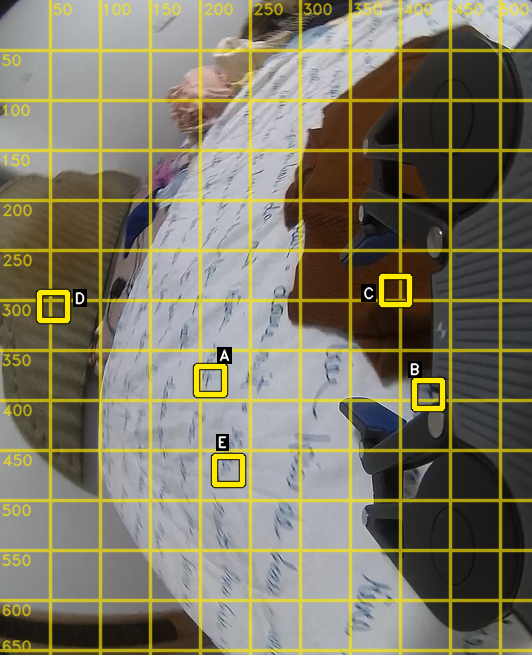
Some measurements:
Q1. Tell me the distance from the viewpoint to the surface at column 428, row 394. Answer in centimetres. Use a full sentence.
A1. The surface at column 428, row 394 is at a depth of 15.2 cm.

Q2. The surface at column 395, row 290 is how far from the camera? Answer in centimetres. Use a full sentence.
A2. From the viewpoint of this photo, the surface at column 395, row 290 is 17.9 cm away.

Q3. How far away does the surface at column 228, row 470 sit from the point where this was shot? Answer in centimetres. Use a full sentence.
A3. The surface at column 228, row 470 sits 22.1 cm from the camera.

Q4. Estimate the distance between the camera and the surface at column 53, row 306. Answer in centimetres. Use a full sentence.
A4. The surface at column 53, row 306 has a depth from the camera of 96.3 cm.

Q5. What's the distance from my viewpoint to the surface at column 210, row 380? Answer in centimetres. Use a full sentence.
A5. The distance from the camera to the surface at column 210, row 380 is 28.4 cm.

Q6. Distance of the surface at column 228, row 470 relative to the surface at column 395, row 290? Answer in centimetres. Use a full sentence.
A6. Measured in 3D, the distance from the surface at column 395, row 290 to the surface at column 228, row 470 is 17.8 cm.

